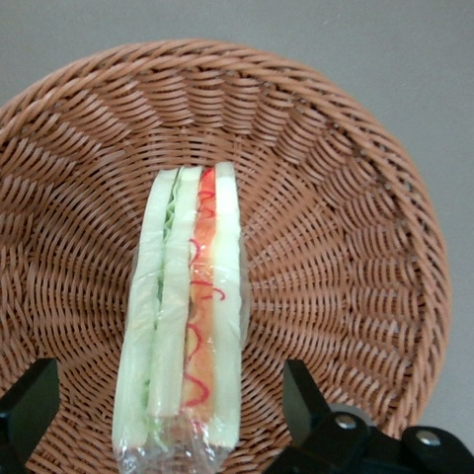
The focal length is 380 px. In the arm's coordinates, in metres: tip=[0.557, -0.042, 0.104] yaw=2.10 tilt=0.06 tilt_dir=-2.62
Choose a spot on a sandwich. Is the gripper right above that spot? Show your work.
Sandwich: at (185, 315)
Spot straight below the gripper: (173, 364)
Error right in the picture ≈ 0.005 m
Error up in the picture ≈ 0.021 m
Picture right, in the arm's axes = (cos(yaw), sin(yaw)) = (cos(2.10), sin(2.10)) = (-0.505, 0.863)
Picture up, in the arm's axes = (-sin(yaw), cos(yaw)) = (-0.863, -0.505)
Move = error right × picture right + error up × picture up = 0.005 × (-0.505, 0.863) + 0.021 × (-0.863, -0.505) = (-0.021, -0.006) m
Target = tip + move = (0.557, -0.042) + (-0.021, -0.006) = (0.536, -0.048) m
Distance to move = √((-0.021)² + (-0.006)²) = 0.022 m
Lined up (within 0.02 m)? 0.022 ≥ 0.02, so no
